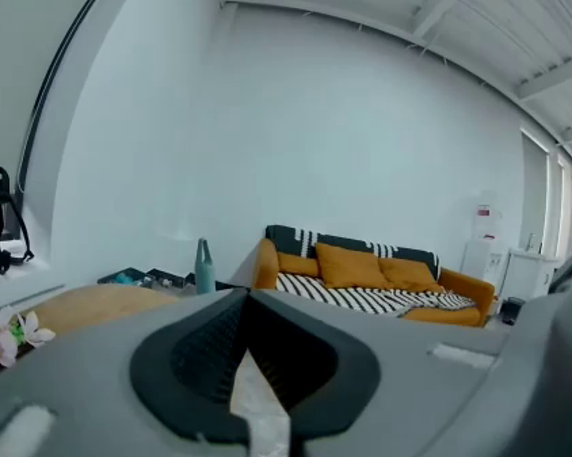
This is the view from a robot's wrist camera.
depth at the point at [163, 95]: 0.91 metres.
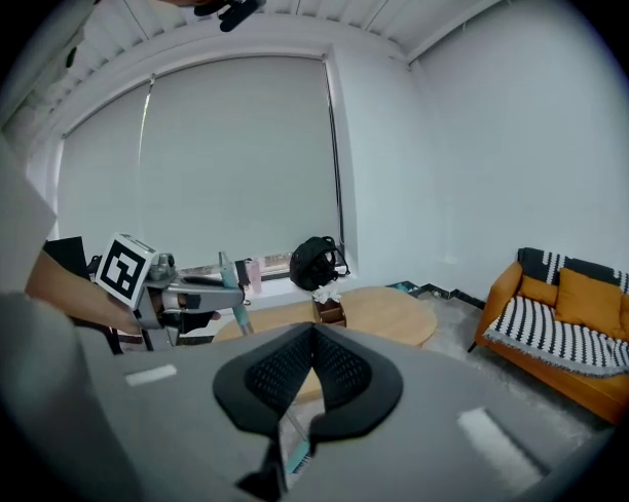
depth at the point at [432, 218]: 1.31 metres.
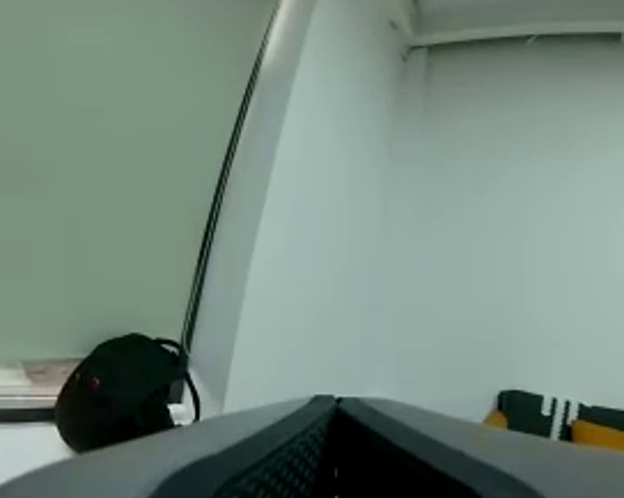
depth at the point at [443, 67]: 2.02 metres.
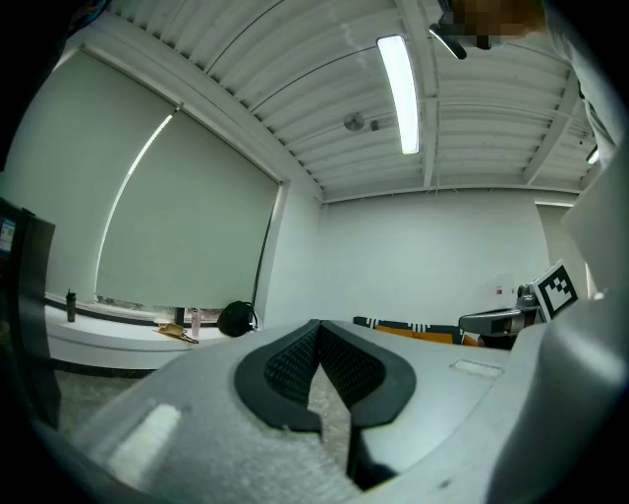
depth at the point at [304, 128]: 1.57 metres.
